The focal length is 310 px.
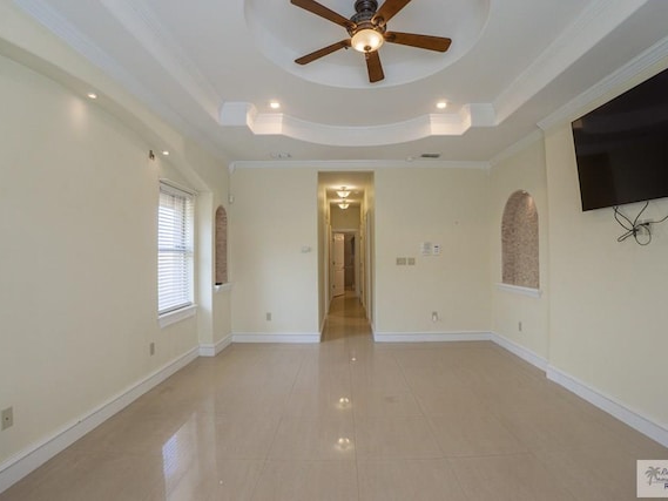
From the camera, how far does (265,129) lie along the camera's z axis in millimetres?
3592

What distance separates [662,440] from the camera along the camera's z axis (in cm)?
200

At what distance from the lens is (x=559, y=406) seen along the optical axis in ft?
8.41

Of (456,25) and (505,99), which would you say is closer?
(456,25)

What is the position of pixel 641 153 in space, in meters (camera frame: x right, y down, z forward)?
(2.12, -0.67, 2.00)

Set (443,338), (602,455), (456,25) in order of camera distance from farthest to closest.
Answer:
1. (443,338)
2. (456,25)
3. (602,455)

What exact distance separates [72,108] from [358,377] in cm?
339

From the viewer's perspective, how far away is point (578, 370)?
2.77 metres

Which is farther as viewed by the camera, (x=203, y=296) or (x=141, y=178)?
(x=203, y=296)

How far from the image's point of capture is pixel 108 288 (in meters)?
2.60

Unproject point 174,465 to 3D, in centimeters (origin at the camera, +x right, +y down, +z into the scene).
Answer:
(-101, 136, 200)

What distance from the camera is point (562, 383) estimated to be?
116 inches

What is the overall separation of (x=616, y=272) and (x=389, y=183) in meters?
2.95

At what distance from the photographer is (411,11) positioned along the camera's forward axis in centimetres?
224

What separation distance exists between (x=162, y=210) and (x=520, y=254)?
455cm

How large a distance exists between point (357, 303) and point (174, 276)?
214 inches

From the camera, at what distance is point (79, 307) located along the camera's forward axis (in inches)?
91.6

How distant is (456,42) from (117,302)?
11.7 feet

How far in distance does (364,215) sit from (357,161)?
2367 millimetres

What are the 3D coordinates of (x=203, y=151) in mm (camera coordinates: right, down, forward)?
(-1607, -1226, 3887)

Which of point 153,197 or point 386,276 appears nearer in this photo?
point 153,197

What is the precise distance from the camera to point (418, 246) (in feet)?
15.2

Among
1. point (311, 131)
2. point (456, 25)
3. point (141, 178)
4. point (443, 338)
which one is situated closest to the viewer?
point (456, 25)
